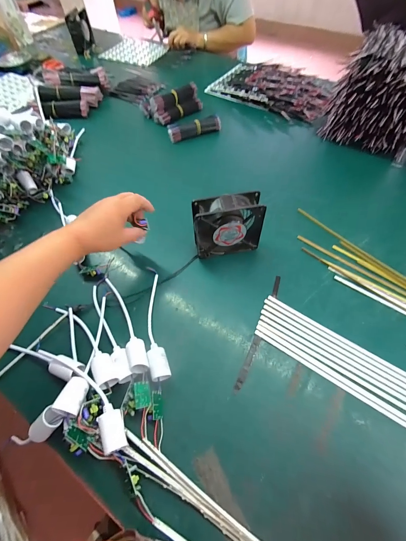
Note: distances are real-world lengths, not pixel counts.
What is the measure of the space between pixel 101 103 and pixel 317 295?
944 millimetres

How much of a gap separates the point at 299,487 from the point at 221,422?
4.63 inches

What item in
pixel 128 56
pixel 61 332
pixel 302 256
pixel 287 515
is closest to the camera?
pixel 287 515

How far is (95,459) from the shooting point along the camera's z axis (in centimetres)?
33.7

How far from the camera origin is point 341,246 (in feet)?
1.71

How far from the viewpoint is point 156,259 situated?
0.78m

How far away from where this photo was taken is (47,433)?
354 millimetres

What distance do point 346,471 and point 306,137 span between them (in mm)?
778

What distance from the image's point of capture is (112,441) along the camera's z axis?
12.55 inches

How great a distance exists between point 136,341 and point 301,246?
0.36 meters

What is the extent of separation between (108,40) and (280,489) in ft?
6.05

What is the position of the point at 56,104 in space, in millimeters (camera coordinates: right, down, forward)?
(-470, -531, 840)

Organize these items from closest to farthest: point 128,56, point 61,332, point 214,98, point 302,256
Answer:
point 61,332
point 302,256
point 214,98
point 128,56

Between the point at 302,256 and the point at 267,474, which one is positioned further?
the point at 302,256

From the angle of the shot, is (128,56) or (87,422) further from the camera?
(128,56)

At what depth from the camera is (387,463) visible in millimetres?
327

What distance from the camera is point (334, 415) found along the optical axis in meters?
0.35

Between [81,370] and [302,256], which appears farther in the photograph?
[302,256]

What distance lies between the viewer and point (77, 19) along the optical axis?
1.12 metres

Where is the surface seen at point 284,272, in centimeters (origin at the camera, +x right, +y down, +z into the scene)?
(15.3, 0.4, 49.3)

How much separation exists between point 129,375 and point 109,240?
0.20 metres

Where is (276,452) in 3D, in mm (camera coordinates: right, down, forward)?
(96, 237, 341)

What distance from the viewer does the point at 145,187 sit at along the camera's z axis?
76.2 centimetres
